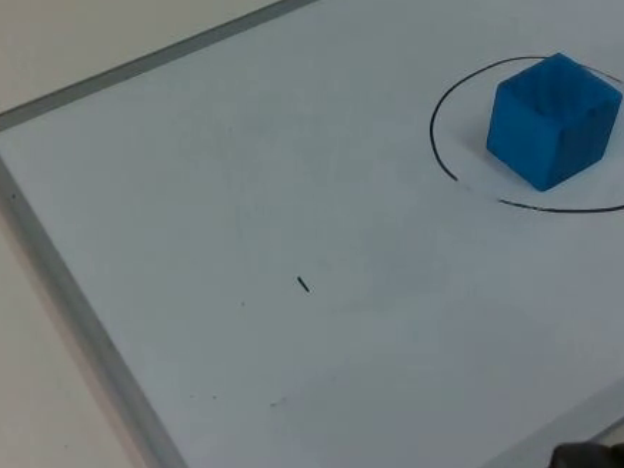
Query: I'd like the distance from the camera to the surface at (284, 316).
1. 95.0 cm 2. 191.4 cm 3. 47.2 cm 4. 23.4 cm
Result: 3.
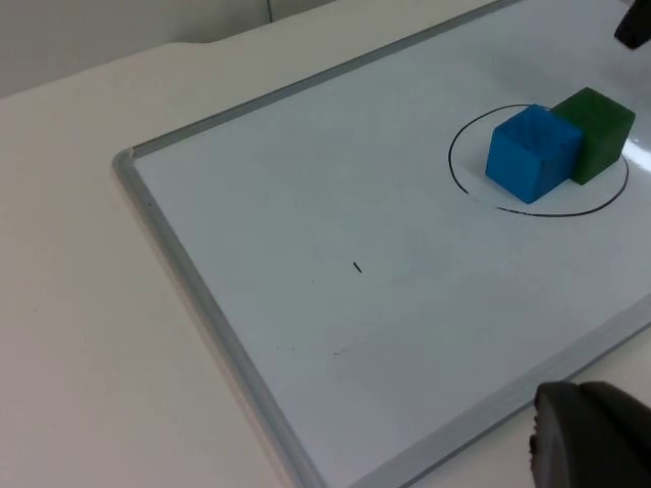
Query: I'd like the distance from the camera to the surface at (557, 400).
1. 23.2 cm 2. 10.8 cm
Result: 2.
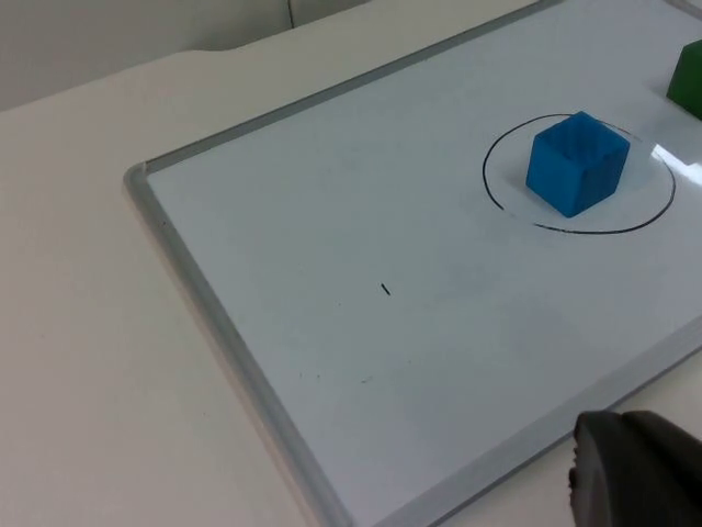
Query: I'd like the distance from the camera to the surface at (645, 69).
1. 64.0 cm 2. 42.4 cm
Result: 1.
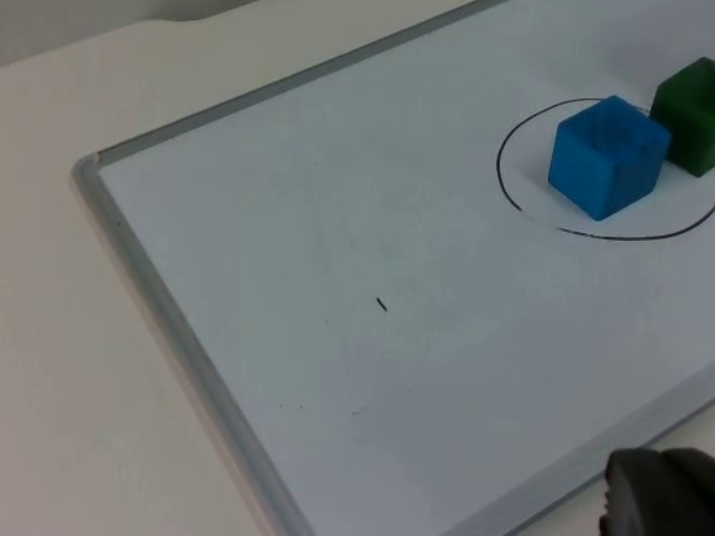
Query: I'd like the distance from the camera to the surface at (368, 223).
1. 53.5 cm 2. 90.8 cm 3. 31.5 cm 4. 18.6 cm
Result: 1.
